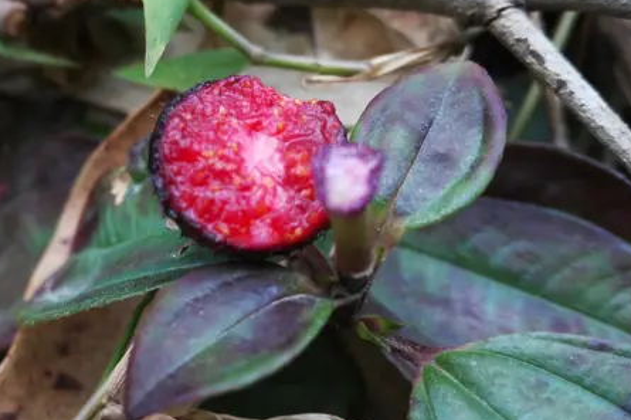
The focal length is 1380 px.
The green stem at (x=199, y=4) appears at a camera distance of 14.6 cm.
From where the picture was taken, the point at (x=221, y=342) is about 10.8 cm away.
For the dry brown leaf at (x=41, y=359) versus the purple-tinged leaf at (x=220, y=334), closer to the camera is the purple-tinged leaf.
The 3D distance between the red fruit at (x=243, y=165) and the purple-tinged leaf at (x=220, y=334) comes to 1.5 cm.
The distance from the camera to the red fruit comes out to 11.5 cm.
The point at (x=427, y=363) lies at roughly 12.1 cm from the camera.
The point at (x=226, y=354) lies at roughly 10.7 cm from the camera.
The depth of the point at (x=287, y=254) is 11.6 cm.
